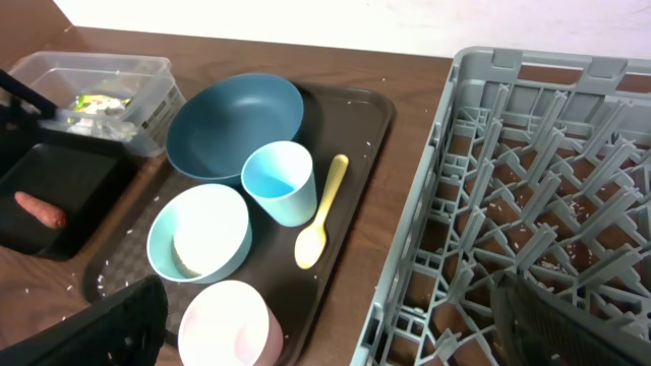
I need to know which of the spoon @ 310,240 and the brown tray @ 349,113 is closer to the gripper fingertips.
The spoon
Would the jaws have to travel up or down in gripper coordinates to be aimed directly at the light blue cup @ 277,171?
Down
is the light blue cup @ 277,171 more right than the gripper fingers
No
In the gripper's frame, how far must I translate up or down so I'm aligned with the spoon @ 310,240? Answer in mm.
Down: 149 millimeters
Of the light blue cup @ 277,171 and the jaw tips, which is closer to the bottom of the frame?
The jaw tips
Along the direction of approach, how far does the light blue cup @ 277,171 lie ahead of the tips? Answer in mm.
286 millimeters
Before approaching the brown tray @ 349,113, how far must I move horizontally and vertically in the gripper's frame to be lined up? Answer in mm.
Right: 38 millimeters / down: 42 millimeters
